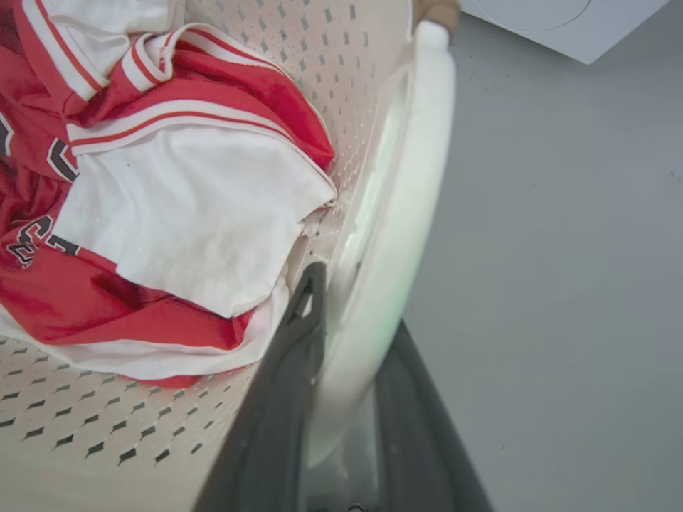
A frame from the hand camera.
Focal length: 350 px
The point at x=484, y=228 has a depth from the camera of 0.302 m.
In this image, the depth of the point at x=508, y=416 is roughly 0.280 m.
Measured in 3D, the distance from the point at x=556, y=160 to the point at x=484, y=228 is 0.092 m.
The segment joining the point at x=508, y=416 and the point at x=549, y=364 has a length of 0.054 m.
